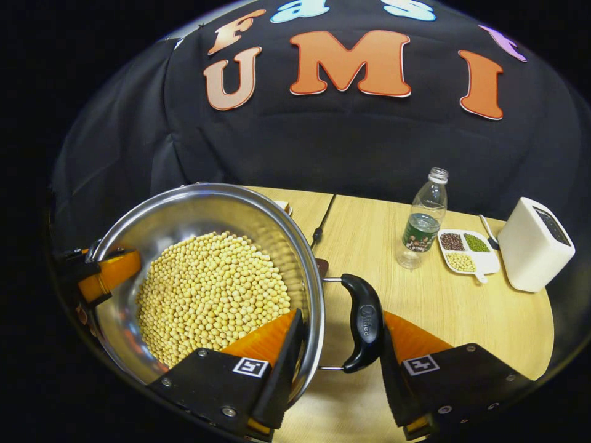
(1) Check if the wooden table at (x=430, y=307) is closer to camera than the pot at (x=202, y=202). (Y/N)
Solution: N.
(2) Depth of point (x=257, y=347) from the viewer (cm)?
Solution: 7.9 cm.
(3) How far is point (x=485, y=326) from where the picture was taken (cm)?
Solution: 18.5 cm.
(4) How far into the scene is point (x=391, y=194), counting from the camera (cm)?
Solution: 62.8 cm.
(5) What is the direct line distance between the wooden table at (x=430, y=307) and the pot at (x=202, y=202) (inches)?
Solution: 15.2 in.
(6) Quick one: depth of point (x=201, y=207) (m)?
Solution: 0.210 m.
